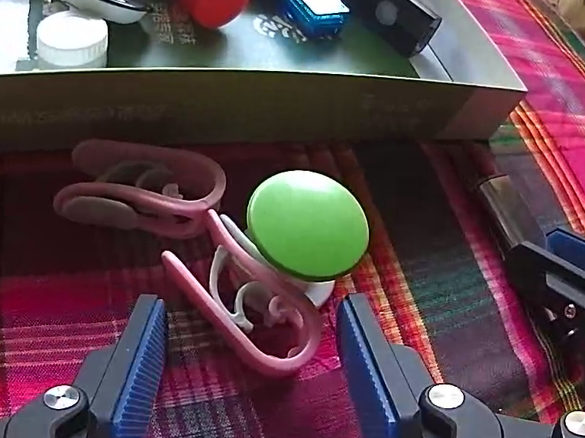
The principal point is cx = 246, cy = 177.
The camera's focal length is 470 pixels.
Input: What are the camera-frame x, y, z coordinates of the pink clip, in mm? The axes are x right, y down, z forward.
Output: [0, 35, 123]
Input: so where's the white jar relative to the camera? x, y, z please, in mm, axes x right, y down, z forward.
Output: [-63, -52, 154]
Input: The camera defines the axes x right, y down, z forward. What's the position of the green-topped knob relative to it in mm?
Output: [15, 10, 121]
